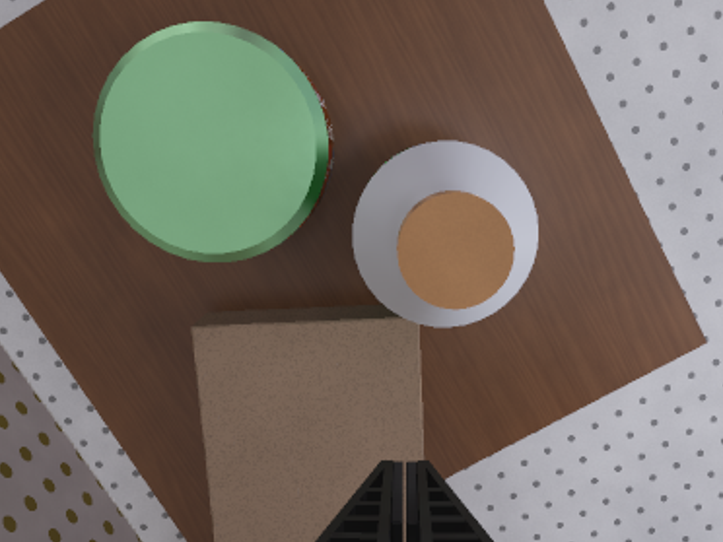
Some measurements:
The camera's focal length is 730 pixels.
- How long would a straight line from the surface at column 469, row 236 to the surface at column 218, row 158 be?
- 4.7 inches
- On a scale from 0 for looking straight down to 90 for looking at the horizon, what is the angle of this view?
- 9 deg
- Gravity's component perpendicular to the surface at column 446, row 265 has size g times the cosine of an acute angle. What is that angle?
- 0 deg
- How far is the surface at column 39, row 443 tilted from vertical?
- 0 deg
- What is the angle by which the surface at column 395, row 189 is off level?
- 57 deg
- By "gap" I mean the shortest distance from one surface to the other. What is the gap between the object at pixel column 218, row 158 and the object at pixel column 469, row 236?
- 0.6 inches
